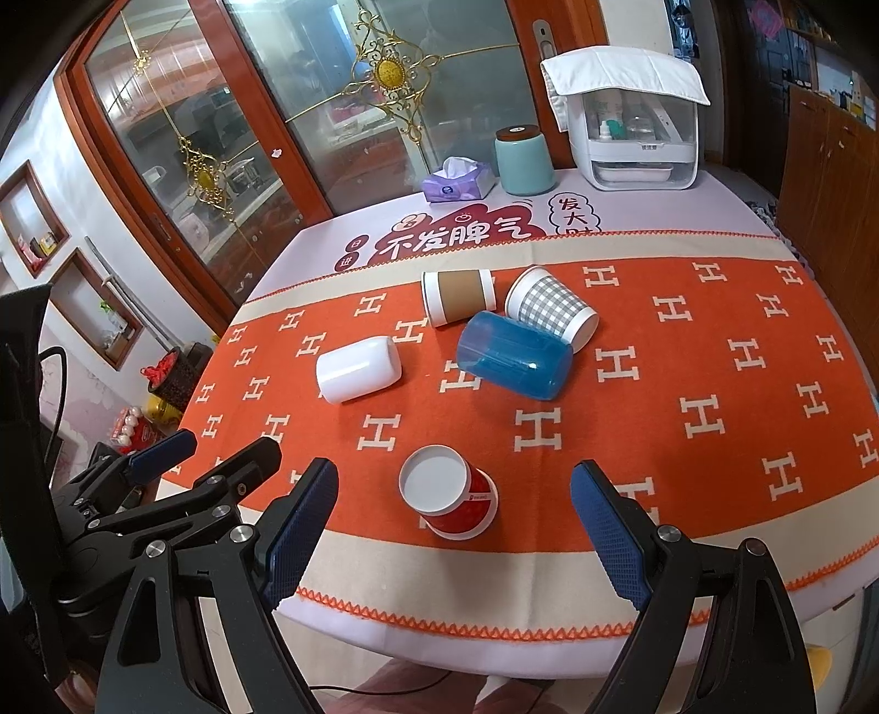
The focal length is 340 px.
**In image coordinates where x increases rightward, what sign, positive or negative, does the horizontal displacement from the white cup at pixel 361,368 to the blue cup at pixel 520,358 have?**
positive

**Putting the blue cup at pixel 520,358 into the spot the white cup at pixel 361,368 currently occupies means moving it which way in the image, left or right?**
left

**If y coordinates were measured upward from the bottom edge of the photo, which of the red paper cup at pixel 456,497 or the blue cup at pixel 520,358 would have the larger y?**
the blue cup

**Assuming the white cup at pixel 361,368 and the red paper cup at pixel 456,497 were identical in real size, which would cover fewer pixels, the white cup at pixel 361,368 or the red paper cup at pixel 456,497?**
the white cup

